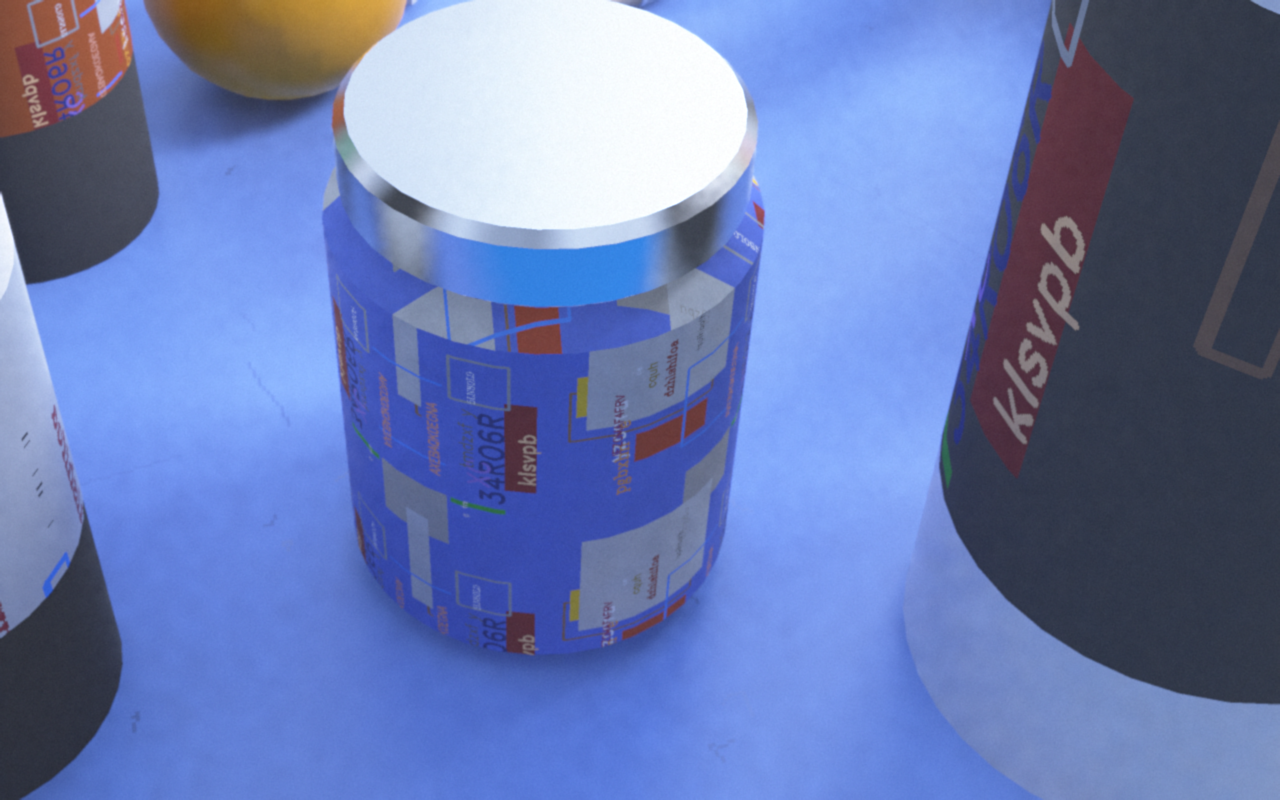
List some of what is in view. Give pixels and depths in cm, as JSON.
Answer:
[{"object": "jar", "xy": [542, 315], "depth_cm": 25.4}]

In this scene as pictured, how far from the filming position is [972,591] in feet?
0.938

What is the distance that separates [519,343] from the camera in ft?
0.833

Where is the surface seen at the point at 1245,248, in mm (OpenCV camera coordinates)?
(75, -19, 210)

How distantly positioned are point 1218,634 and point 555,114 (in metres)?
0.128

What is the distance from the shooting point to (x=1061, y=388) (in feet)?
0.807

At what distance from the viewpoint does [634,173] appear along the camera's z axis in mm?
254

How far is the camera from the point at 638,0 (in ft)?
1.533

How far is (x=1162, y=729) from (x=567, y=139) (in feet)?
0.437

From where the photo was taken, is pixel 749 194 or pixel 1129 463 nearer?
pixel 1129 463

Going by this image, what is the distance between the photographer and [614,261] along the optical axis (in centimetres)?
24.7

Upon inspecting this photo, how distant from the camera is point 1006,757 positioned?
0.297 meters

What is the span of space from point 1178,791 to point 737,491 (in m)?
0.104

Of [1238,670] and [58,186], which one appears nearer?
[1238,670]

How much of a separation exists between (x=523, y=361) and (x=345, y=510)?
0.312ft

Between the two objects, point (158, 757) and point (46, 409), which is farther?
point (158, 757)

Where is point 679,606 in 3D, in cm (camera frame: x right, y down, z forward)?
(0.7, 3.8, 31.6)

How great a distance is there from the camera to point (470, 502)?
0.918ft
